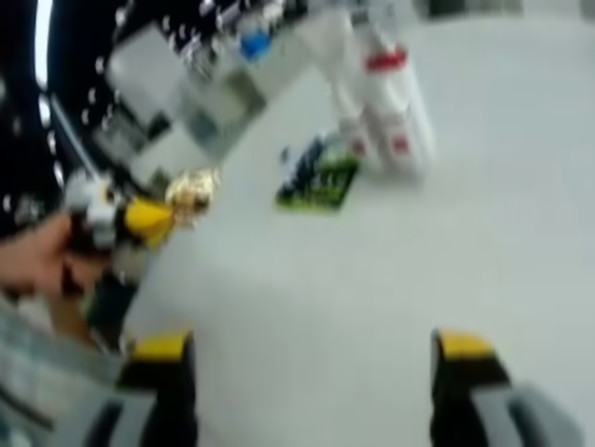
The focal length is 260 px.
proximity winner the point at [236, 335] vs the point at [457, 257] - the point at [457, 257]
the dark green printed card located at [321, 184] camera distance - 329 millimeters
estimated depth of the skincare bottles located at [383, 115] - 207 millimeters
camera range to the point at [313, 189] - 330 millimeters
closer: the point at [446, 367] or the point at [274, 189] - the point at [446, 367]
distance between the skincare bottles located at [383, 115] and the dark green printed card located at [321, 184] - 139 millimeters
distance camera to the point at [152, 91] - 3338 millimeters
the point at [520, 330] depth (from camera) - 116 millimeters
